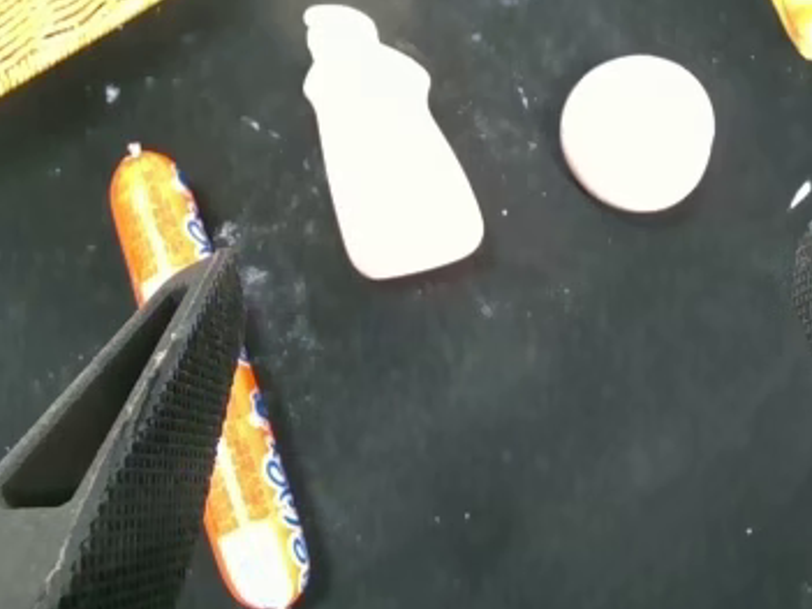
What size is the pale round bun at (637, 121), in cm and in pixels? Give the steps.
Actual size ≈ 6.8 cm
Edges: (637, 56), (637, 211)
Size in the image = 211 − 56 = 155 px
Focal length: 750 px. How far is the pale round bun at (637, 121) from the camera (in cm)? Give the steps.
Depth = focal length × actual size ÷ size in the image = 750 × 6.8 ÷ 155 = 32.9 cm
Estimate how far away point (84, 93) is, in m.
0.294
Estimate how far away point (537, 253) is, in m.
0.323
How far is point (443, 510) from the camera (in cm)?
27.6
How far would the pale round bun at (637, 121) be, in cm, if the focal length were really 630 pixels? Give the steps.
Depth = focal length × actual size ÷ size in the image = 630 × 6.8 ÷ 155 = 27.6 cm
